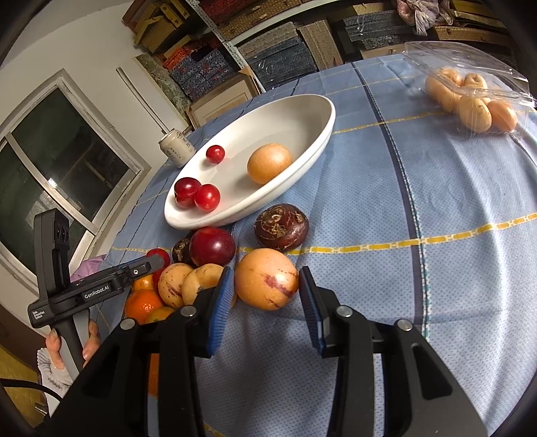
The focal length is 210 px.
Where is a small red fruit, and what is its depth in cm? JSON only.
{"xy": [207, 195], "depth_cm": 21.7}
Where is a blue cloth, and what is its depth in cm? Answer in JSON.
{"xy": [422, 216], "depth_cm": 11.2}
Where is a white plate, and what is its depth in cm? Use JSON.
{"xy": [297, 122], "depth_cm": 26.4}
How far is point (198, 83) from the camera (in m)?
1.286
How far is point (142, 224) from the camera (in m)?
0.398
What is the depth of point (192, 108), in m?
1.376
